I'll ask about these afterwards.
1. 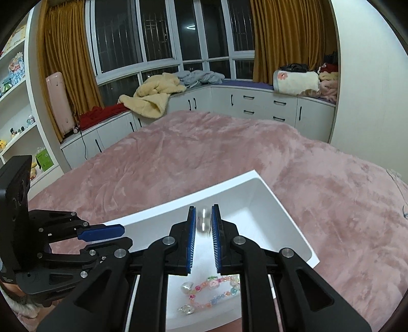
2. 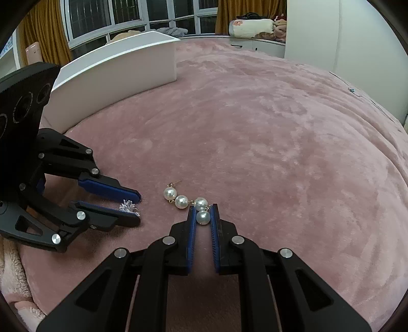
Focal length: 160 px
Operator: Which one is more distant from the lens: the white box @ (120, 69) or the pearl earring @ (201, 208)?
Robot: The white box is further.
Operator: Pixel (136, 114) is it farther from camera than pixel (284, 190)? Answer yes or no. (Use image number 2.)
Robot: yes
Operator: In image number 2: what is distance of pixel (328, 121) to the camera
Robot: It's about 18.7cm away.
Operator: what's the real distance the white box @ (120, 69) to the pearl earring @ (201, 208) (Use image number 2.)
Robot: Just about 25.8cm.
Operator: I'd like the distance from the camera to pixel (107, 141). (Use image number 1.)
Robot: It's 113.6cm away.
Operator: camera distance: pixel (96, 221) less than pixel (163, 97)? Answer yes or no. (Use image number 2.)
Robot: yes
